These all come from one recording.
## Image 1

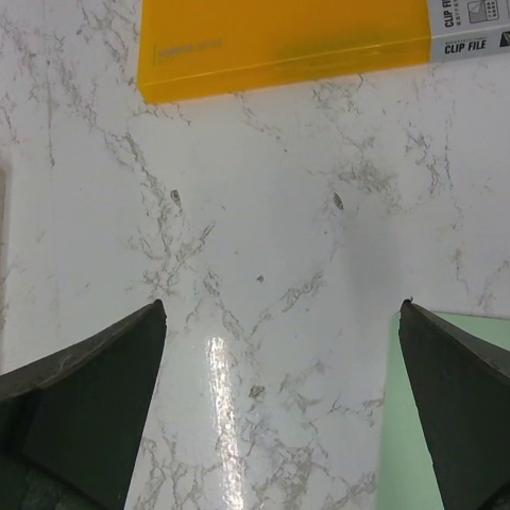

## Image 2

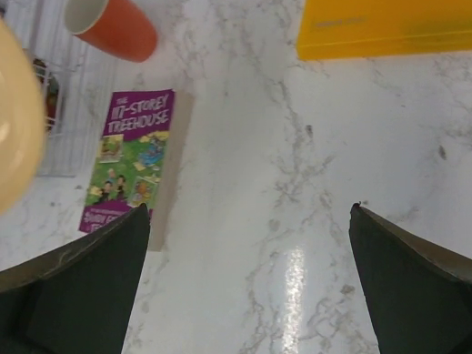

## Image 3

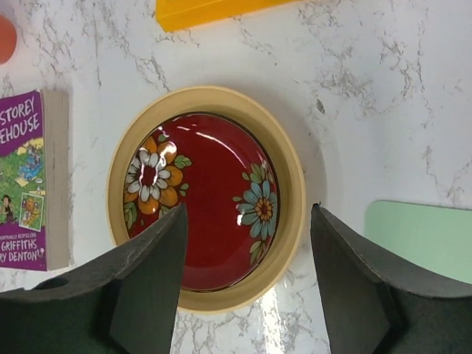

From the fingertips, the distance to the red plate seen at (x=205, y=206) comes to 18.0 cm.
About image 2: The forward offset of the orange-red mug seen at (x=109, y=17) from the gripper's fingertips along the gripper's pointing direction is 33.5 cm.
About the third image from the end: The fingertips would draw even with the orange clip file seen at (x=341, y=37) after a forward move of 23.4 cm.
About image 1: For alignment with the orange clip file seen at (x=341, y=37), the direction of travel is right.
